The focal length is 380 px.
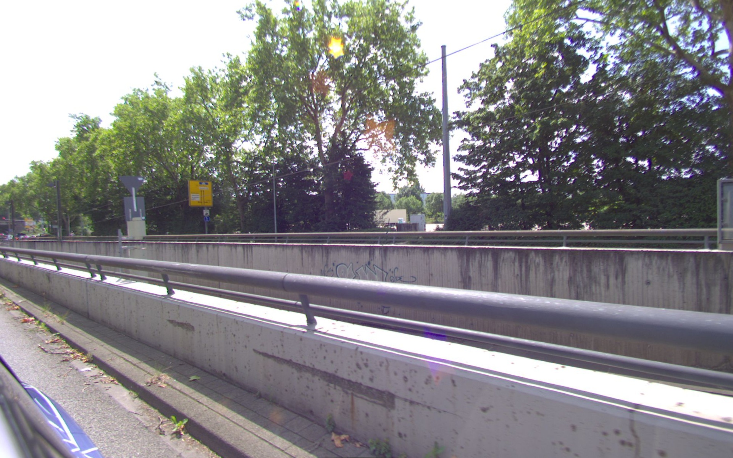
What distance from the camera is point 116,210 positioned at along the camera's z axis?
50.7m

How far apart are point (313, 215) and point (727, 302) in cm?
2578

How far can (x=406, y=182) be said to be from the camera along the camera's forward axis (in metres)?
34.2

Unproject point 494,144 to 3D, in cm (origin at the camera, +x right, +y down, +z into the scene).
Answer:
(652, -394, 1857)

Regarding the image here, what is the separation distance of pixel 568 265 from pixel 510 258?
4.25ft

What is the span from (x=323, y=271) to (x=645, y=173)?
46.1ft

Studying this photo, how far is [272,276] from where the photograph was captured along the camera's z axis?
15.8 metres

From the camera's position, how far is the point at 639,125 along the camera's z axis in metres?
16.7

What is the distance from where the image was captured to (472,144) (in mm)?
21031

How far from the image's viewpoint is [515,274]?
9343mm

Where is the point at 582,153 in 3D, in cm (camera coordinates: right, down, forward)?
(1032, -336, 1775)

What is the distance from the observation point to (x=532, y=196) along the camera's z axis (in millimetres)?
19105

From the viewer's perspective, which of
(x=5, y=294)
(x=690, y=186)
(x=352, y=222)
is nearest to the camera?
(x=5, y=294)

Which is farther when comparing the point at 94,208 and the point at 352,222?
the point at 94,208

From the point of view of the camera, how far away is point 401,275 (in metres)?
11.6

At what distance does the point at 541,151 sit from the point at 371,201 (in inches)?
474

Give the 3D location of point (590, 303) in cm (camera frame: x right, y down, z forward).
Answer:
(502, 160, 832)

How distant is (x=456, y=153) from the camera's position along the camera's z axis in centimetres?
2030

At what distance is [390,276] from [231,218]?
30807 mm

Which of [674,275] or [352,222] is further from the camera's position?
[352,222]

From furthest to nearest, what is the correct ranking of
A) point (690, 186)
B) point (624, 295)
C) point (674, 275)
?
point (690, 186)
point (624, 295)
point (674, 275)

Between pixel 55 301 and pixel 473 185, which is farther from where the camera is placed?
pixel 473 185

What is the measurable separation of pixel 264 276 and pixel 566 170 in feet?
51.8
